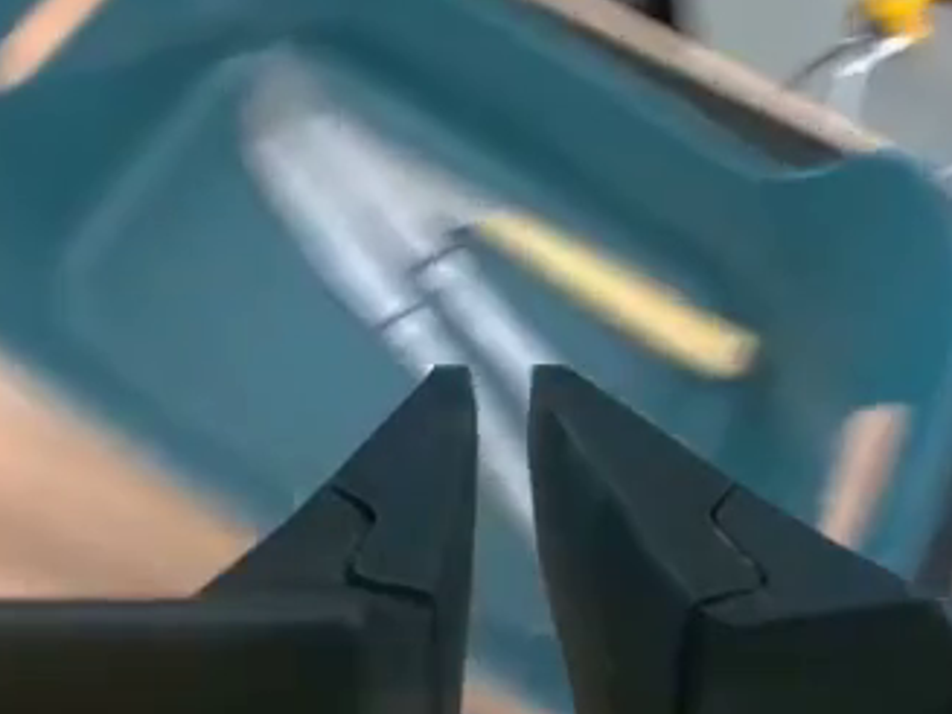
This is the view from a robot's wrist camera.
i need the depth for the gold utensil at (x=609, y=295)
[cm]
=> It's 35.9 cm away.
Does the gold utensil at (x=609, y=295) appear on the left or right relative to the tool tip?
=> I'm going with right.
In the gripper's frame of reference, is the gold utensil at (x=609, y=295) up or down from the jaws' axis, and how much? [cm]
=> The gripper should go 9.0 cm down.
